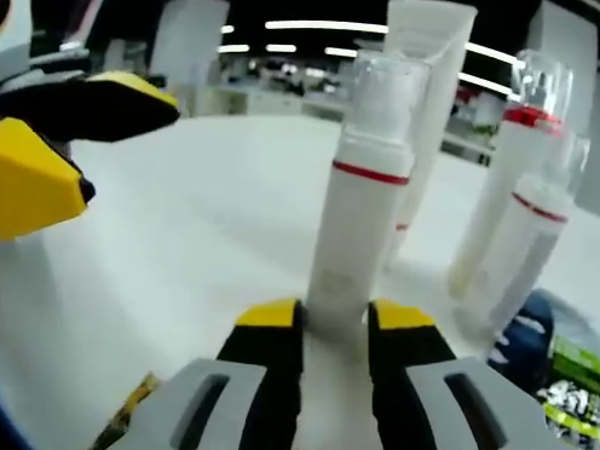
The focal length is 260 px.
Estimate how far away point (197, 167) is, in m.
0.284
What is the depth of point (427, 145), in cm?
15.1
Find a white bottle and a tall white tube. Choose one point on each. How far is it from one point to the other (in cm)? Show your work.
White bottle: at (373, 162), depth ≈ 8.5 cm
Tall white tube: at (430, 32), depth ≈ 13.1 cm
Offset across the image ≈ 10.0 cm
Depth offset = 13.1 - 8.5 = 4.6 cm
Total distance = √(offset across the image² + depth offset²) = √(10.0² + 4.6²) = 11.0 cm
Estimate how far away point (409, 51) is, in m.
0.140
